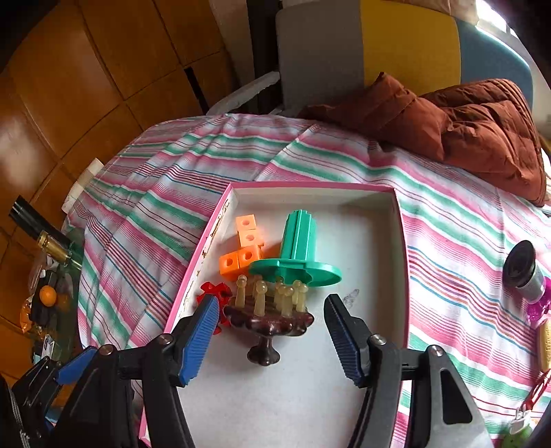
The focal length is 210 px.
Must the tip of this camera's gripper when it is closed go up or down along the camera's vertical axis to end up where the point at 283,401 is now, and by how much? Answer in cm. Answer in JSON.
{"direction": "down", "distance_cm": 8.6}

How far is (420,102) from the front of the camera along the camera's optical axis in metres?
0.19

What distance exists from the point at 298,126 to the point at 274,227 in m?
0.22

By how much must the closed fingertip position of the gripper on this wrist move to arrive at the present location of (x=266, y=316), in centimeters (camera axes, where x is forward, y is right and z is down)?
(-0.7, -0.4, 0.9)

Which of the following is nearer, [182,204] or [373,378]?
[373,378]

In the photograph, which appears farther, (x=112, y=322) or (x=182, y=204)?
(x=182, y=204)

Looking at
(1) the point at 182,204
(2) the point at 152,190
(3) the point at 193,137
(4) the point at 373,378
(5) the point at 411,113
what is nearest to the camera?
(4) the point at 373,378

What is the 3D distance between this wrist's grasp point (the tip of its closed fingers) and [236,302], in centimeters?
2.4

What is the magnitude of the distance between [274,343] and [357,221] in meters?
0.14

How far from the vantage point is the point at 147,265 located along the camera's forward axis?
243mm

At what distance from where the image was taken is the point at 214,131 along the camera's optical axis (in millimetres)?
399

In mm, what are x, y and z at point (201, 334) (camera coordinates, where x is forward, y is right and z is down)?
(84, -31, 41)

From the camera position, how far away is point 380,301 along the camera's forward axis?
0.503ft

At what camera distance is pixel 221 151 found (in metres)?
0.35

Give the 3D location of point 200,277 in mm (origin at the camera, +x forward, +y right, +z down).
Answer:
(197, -69, 36)

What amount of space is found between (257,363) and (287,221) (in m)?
0.12

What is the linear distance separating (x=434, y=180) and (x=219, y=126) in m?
0.42

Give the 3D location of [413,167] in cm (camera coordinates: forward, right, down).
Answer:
(22.4, 19.0, -9.8)

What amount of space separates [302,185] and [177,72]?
3.487ft

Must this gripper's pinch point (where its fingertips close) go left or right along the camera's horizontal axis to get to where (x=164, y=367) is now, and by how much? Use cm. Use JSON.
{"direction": "left", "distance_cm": 3.7}

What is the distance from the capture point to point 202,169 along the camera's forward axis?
0.33 meters

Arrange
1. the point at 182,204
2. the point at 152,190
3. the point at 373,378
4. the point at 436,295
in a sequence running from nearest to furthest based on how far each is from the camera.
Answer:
1. the point at 373,378
2. the point at 436,295
3. the point at 182,204
4. the point at 152,190

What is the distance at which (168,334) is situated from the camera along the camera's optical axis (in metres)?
0.07

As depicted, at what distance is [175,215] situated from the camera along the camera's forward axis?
0.28 m

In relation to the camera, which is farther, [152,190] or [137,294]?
[152,190]

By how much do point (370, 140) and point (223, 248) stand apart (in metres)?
0.27

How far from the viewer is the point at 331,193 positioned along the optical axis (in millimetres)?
208
